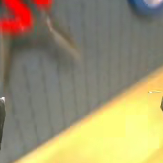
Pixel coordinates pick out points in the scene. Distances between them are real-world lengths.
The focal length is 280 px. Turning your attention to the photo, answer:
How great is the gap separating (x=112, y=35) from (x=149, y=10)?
0.240ft

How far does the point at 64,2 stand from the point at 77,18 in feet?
0.108

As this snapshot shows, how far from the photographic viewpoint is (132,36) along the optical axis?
1.501 ft

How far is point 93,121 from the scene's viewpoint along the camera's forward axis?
0.447m

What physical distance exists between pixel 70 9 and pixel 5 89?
12.8 cm

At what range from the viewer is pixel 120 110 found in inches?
18.19

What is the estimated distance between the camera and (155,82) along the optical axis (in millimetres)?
519

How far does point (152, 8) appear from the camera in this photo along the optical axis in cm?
44.3

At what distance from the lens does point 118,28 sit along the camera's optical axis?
1.389 ft

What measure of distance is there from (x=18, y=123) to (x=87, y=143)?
0.358 ft

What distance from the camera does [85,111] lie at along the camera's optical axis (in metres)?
0.455

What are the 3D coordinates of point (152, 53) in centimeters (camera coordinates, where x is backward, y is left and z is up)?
(-52.1, -13.2, 5.2)

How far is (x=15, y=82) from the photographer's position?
335 millimetres

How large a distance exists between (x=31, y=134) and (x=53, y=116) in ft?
0.137

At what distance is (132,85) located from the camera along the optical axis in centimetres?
51.9

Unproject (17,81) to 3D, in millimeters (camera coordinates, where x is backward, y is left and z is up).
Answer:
(-335, 80, 0)

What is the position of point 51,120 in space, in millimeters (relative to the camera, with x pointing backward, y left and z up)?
(-411, 46, -59)
